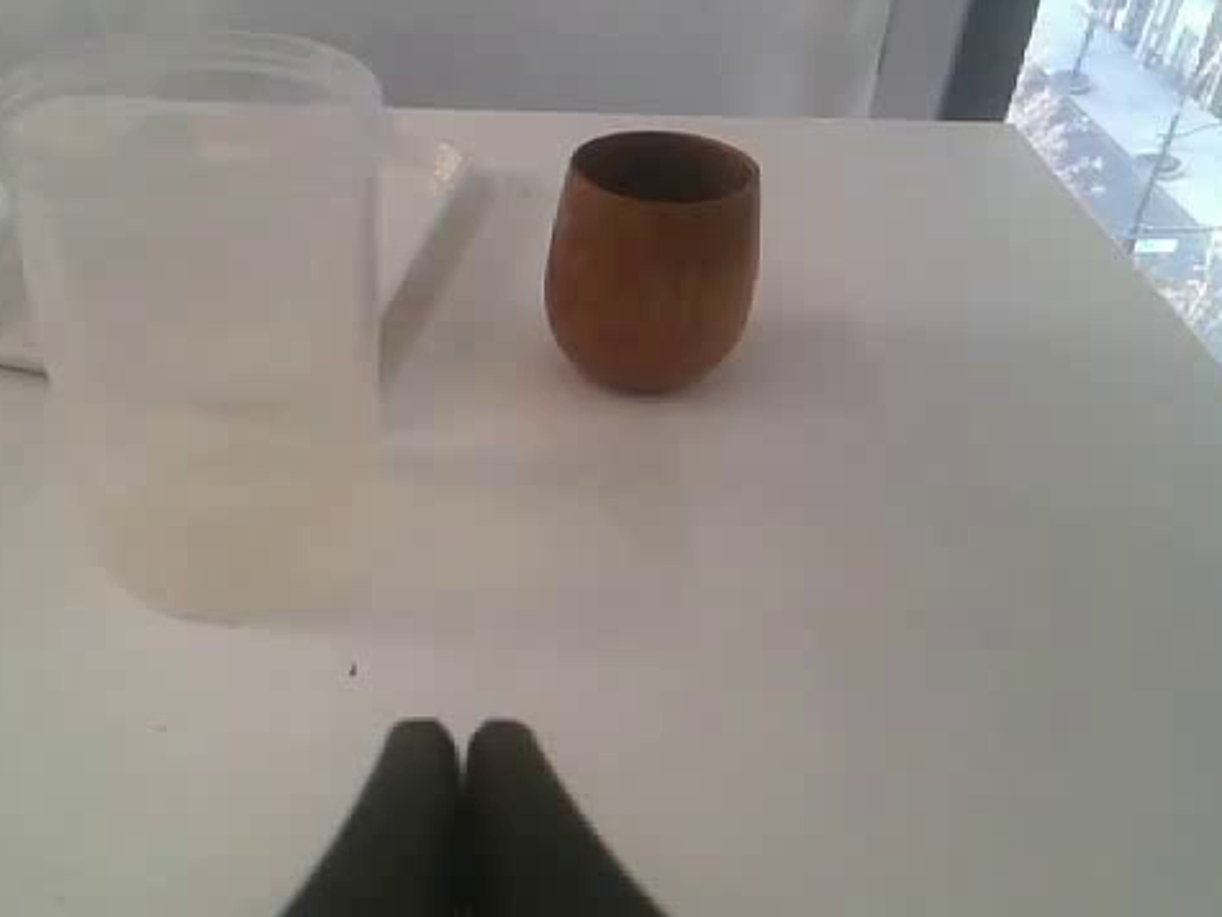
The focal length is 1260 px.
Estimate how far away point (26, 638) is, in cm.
36.4
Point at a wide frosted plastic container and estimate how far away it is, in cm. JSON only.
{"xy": [191, 175], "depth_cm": 30.8}
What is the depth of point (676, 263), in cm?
42.7
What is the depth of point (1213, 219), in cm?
216.4
